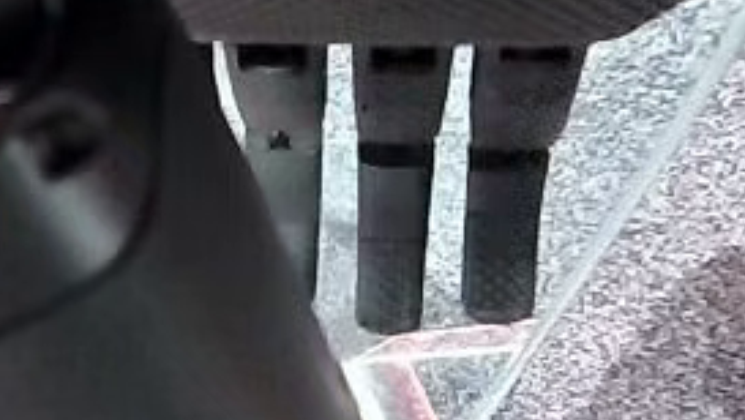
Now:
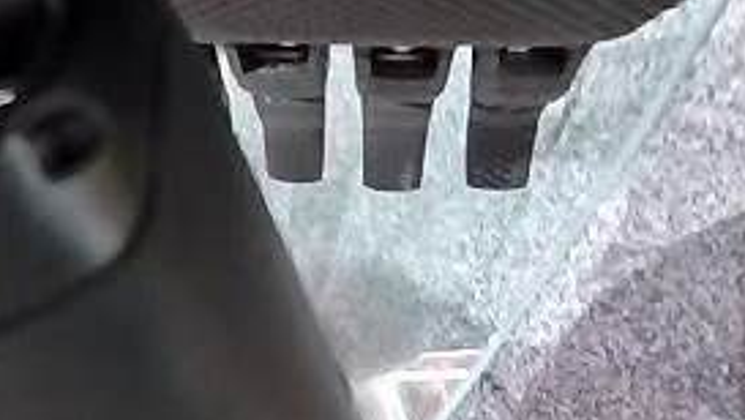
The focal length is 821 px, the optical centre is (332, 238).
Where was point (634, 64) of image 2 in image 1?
hidden
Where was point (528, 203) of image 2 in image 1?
hidden
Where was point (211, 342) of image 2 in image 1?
on the gripper
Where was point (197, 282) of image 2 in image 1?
on the gripper
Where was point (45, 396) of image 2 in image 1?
on the gripper
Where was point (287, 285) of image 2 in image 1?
on the gripper
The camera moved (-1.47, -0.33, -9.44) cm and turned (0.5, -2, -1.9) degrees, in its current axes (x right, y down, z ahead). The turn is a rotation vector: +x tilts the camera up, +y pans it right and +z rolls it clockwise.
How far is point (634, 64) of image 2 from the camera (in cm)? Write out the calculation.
In image 1: hidden, so can't triangulate
Estimated depth ≈ 60.1 cm
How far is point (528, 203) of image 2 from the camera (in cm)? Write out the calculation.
In image 1: hidden, so can't triangulate
Estimated depth ≈ 65.4 cm
